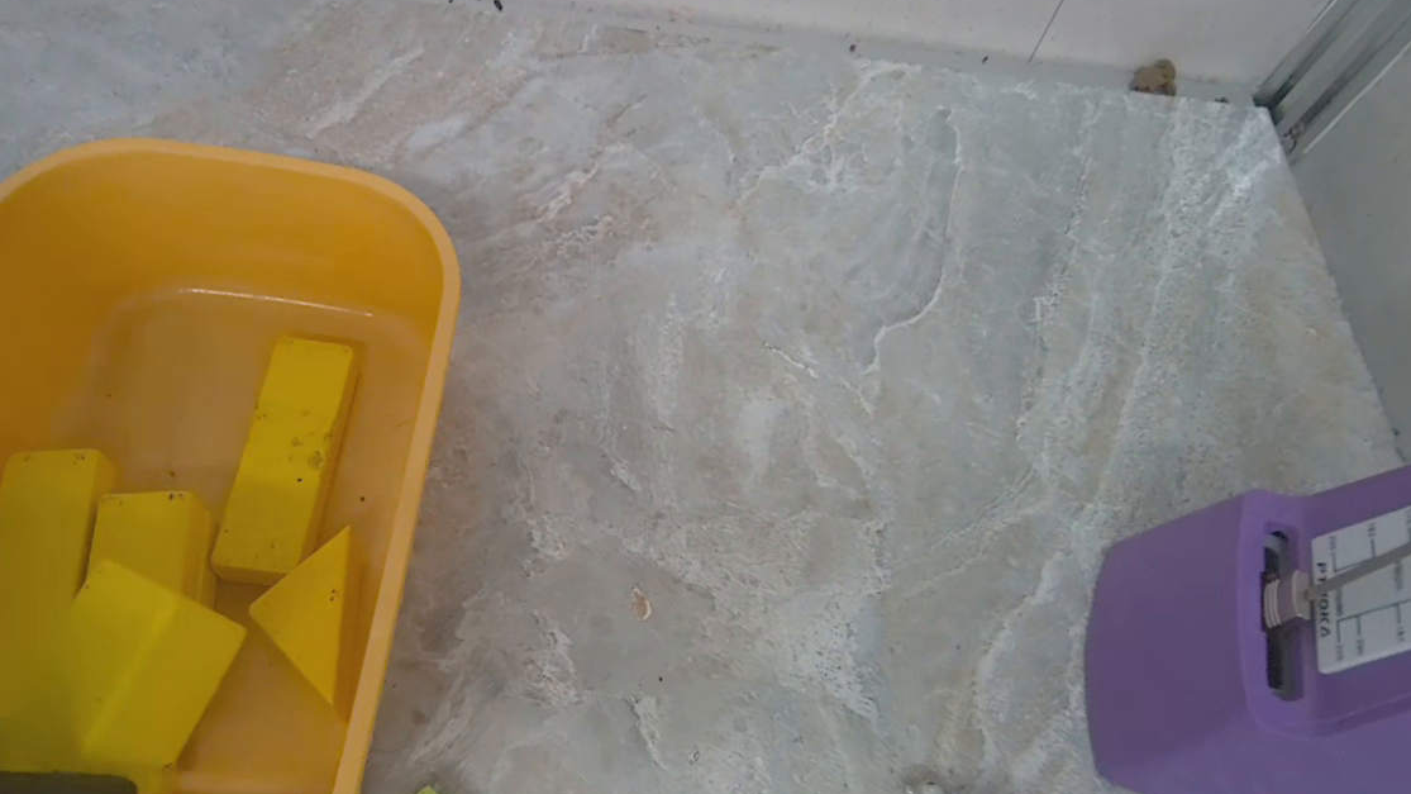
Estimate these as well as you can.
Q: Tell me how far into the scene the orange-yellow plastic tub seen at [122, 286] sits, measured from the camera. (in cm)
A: 34.0 cm
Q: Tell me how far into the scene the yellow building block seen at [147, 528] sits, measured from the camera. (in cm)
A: 28.0 cm
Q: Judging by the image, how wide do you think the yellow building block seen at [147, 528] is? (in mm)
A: 37 mm
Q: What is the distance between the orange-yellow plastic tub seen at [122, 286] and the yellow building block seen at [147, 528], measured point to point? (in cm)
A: 11.4 cm
